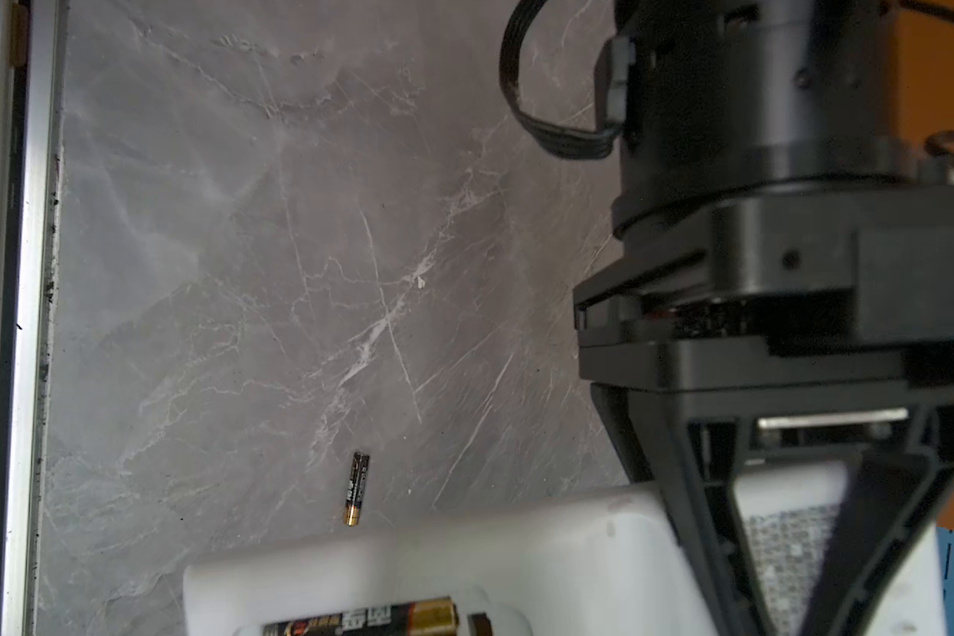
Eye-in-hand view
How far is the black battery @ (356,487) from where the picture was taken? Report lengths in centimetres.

33.7

